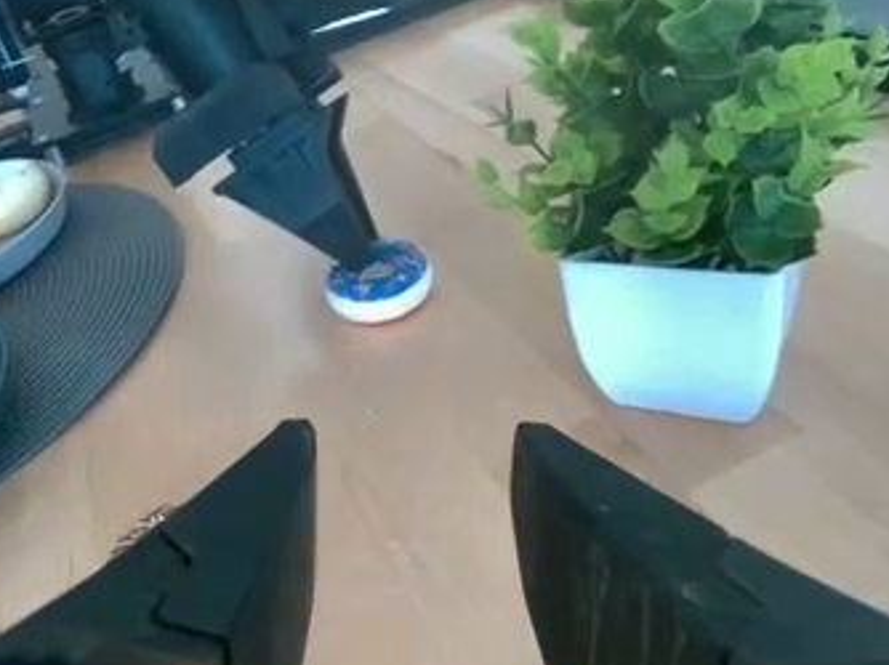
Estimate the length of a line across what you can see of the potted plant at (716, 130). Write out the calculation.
True size ≈ 8.8 cm
Opposite edges: (516, 27), (826, 188)
Size in pixels = √((826 - 516)² + (188 - 27)²) = 349 px
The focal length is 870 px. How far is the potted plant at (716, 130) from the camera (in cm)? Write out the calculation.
Depth = focal length · true size / size in pixels = 870 · 8.8 / 349 = 21.9 cm
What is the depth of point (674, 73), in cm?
22.9
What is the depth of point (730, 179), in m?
0.229
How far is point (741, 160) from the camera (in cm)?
22.6
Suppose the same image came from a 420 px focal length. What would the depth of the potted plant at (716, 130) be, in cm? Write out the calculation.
Depth = focal length · true size / size in pixels = 420 · 8.8 / 349 = 10.6 cm
